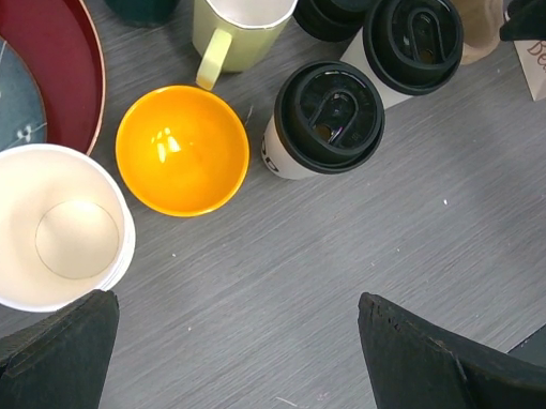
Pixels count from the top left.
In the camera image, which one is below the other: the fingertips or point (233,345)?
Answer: point (233,345)
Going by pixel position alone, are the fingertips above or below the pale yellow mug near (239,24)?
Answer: below
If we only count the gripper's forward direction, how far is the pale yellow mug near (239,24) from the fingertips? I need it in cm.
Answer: 25.1 cm
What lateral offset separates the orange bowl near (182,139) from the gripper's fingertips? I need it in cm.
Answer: left by 5.4 cm
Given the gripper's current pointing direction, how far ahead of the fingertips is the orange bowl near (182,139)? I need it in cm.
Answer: 24.7 cm
